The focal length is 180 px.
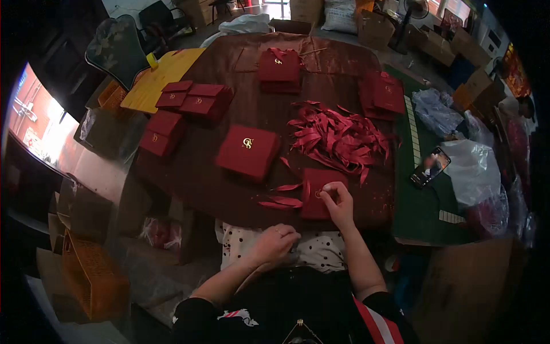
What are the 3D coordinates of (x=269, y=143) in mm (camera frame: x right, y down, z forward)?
(-14, -84, 499)

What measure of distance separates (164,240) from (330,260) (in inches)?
29.64

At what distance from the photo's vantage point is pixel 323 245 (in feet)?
1.643

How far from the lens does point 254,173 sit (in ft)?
1.586

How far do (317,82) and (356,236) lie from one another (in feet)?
1.971

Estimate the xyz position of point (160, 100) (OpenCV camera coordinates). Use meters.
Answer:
(-0.479, -0.303, 0.580)

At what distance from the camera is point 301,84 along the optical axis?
0.655 metres

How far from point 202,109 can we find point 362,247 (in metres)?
0.646

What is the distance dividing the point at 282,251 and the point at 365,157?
1.212 feet

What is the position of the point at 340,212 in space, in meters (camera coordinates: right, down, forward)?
(0.164, 0.098, 0.410)

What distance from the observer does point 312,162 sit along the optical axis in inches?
20.24

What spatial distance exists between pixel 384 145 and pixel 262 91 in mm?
493

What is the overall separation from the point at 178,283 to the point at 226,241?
0.708 metres

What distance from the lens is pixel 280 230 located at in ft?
1.377

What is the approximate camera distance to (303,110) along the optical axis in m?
0.579

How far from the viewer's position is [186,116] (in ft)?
1.792

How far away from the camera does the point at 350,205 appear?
415 mm

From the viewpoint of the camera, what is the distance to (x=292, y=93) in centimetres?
61.3
